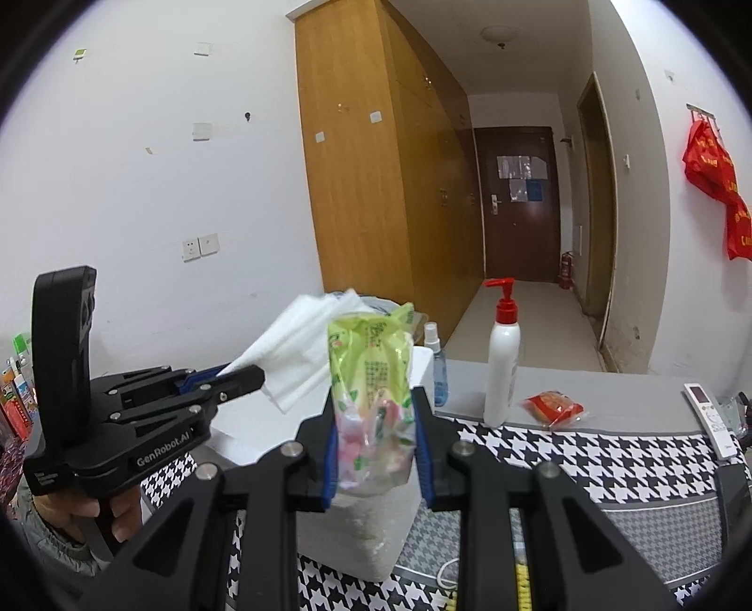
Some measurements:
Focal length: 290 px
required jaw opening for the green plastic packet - 1.1in
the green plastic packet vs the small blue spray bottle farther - the small blue spray bottle
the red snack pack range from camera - 13.1in
